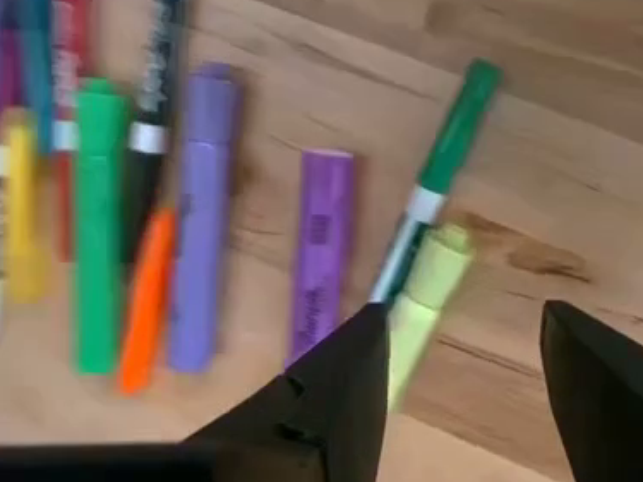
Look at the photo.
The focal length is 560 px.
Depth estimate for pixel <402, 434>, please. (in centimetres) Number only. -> 23
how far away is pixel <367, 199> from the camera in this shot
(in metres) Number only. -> 0.21
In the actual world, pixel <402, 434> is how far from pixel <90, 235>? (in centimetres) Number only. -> 15
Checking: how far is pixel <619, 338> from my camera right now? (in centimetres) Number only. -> 8
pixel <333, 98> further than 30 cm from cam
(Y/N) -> N
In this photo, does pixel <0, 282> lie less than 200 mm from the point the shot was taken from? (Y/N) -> N
